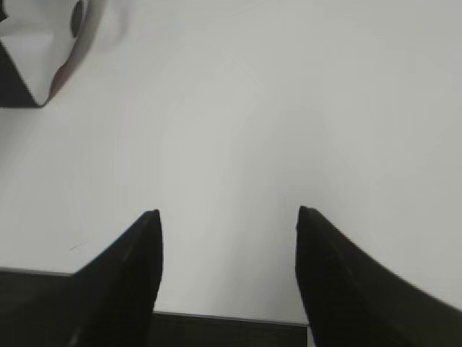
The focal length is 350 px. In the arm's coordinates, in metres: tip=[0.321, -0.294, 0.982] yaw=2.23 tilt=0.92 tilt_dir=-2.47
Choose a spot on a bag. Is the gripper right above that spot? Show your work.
Bag: at (40, 30)
Where the gripper would land: (229, 307)
Offset right in the image ≈ -0.201 m
Offset up in the image ≈ 0.277 m
Image right, in the arm's axes = (cos(yaw), sin(yaw)) = (cos(2.23), sin(2.23)) = (-0.612, 0.790)
Image up, in the arm's axes = (-sin(yaw), cos(yaw)) = (-0.790, -0.612)
Move = offset right × image right + offset up × image up = -0.201 × (-0.612, 0.790) + 0.277 × (-0.790, -0.612) = (-0.096, -0.328) m
Goal = tip + move = (0.321, -0.294) + (-0.096, -0.328) = (0.225, -0.622) m
Distance to move = √((-0.096)² + (-0.328)²) = 0.342 m
Lined up (within 0.02 m)? 0.342 ≥ 0.02, so no
